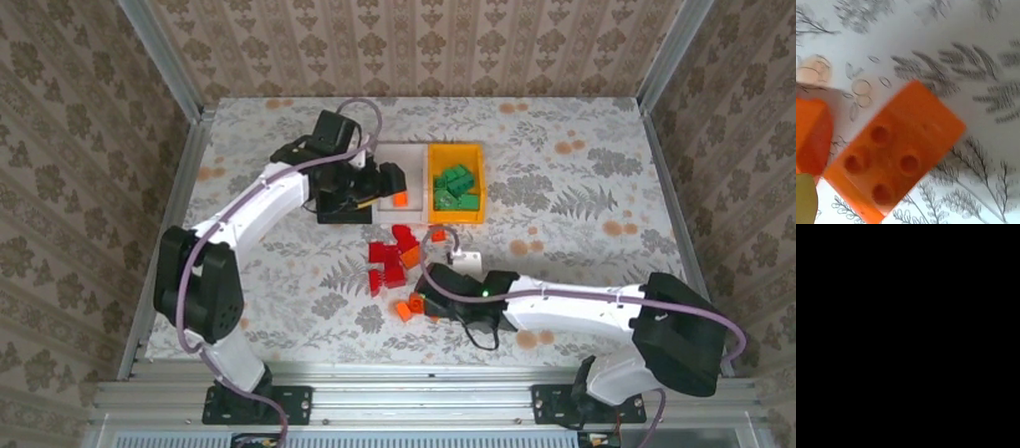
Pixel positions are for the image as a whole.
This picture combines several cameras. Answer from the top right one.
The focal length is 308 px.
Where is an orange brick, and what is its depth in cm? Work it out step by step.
Location: (893, 152)
Edges: (846, 201), (942, 102)
Apparent size = √((942 - 846)² + (201 - 102)²) = 138 px
True size ≈ 5.8 cm
Depth = focal length × true size / apparent size = 308 × 5.8 / 138 = 12.9 cm
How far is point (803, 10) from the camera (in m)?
0.153
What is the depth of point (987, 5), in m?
0.139
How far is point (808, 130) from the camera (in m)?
0.126
